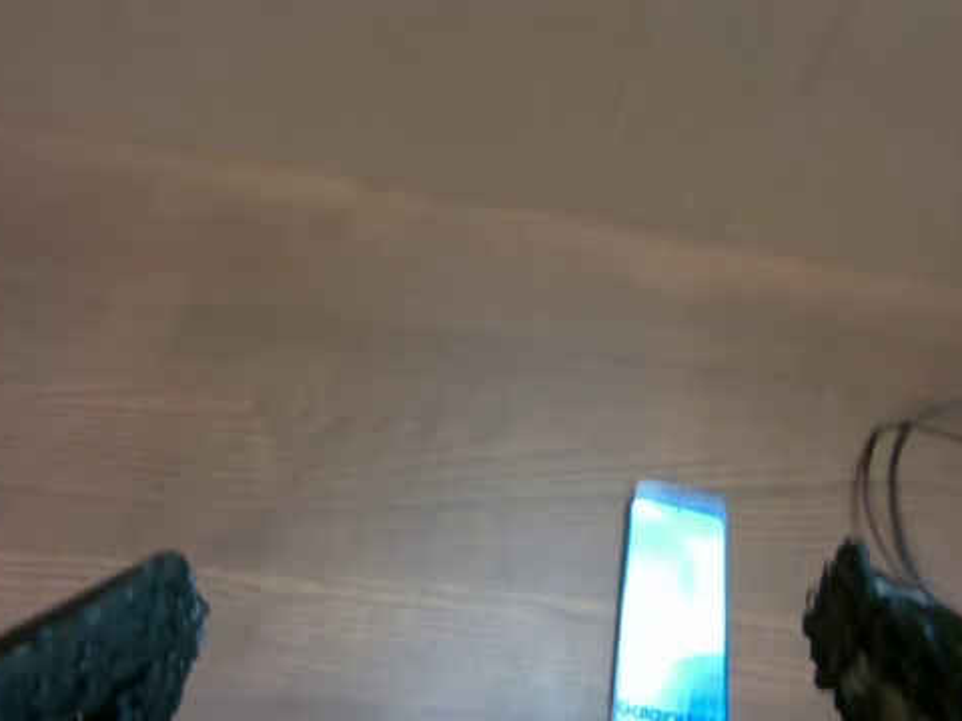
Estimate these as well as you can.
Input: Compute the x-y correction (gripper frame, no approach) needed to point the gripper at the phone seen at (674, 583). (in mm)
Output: Go 109 mm to the right and 267 mm down.
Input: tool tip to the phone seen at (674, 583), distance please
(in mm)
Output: 395 mm away.
